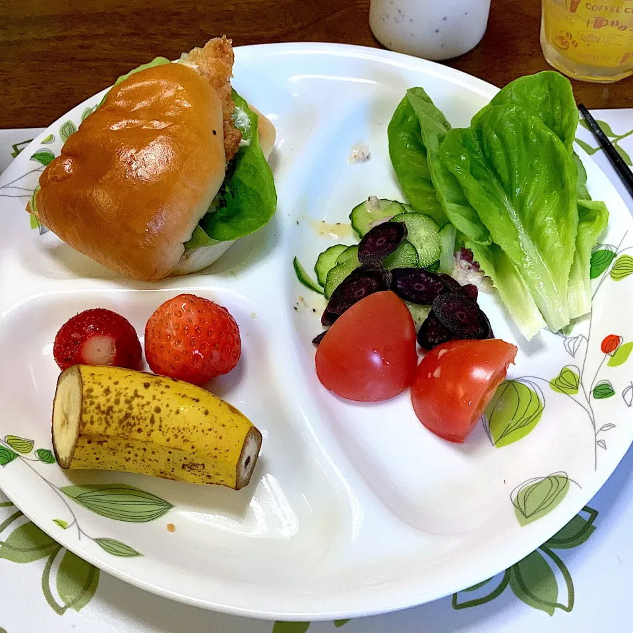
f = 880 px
The estimated distance from the glossy bread roll at (x=149, y=168) to the banana chunk at (x=150, y=428) is 11.2 centimeters.
A straight line from the green lettuce at (x=522, y=198) to the dark purple vegetable slice at (x=356, y=289) would be 8.5 centimeters long.
In the comparison between the banana chunk and the dark purple vegetable slice at (x=356, y=289), the closer to the camera is the banana chunk.
Measured from the camera, the green lettuce at (x=522, y=198) is 38.7 centimeters away.
The 3D distance between the spot at (x=244, y=210) and the cherry tomato half at (x=369, y=349) comes to 9.3 centimeters.
The red strawberry at (x=192, y=339) has a depth from the camera of 34.3 centimeters.
The cherry tomato half at (x=369, y=349) sits 35.2 centimeters from the camera.
